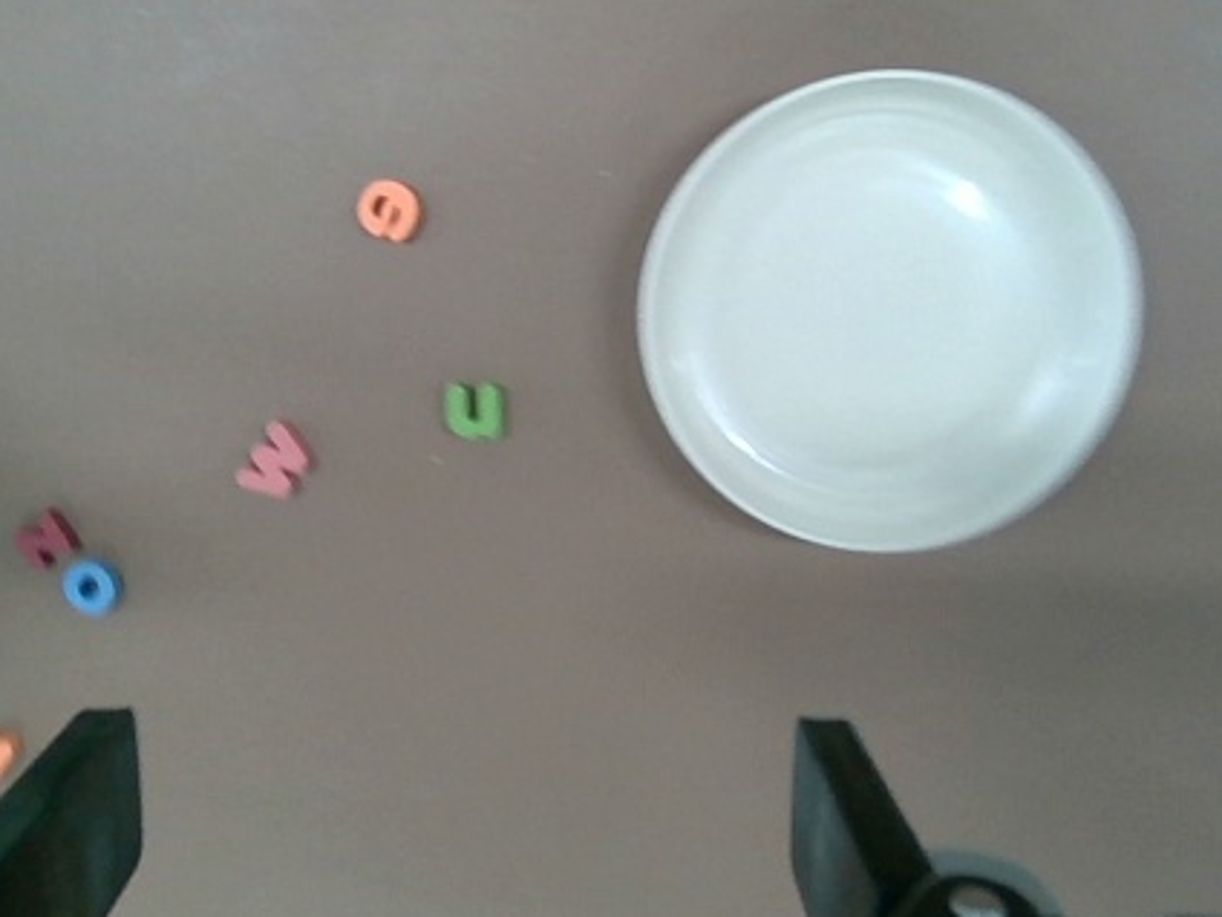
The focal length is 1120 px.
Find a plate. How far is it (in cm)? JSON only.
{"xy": [892, 295], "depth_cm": 47.3}
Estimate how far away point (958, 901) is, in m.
0.105
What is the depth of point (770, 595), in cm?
50.1
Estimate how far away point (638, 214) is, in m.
0.485
